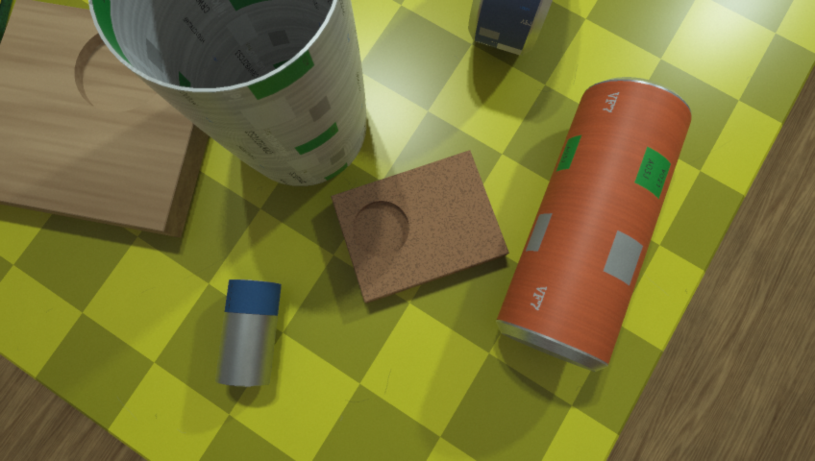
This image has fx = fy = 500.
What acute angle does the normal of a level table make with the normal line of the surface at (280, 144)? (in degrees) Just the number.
89
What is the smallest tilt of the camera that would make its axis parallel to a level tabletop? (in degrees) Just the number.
80
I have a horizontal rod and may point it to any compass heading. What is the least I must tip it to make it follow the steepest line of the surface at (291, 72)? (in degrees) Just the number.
90
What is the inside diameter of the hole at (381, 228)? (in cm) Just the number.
3.0
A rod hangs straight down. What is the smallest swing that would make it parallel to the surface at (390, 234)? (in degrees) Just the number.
90
